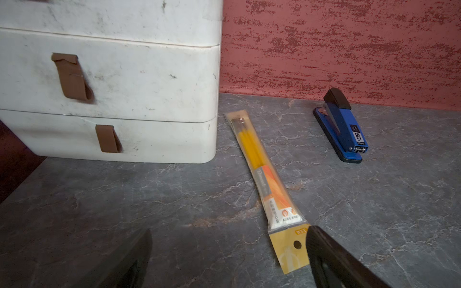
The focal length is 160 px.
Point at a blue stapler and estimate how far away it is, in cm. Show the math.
Pixel: (336, 120)
Endpoints: (324, 96), (361, 160)
Size in pixels = sqrt((361 - 324)^2 + (160 - 96)^2) = 74 px
True size ≈ 14.3 cm
Distance = focal length * true size / size in pixels = 160 * 14.3 / 74 = 30.9 cm
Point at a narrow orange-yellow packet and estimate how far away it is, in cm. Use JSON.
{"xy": [288, 225], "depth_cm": 18.6}
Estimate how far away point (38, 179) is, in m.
0.208
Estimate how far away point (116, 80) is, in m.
0.159
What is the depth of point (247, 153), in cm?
25.9
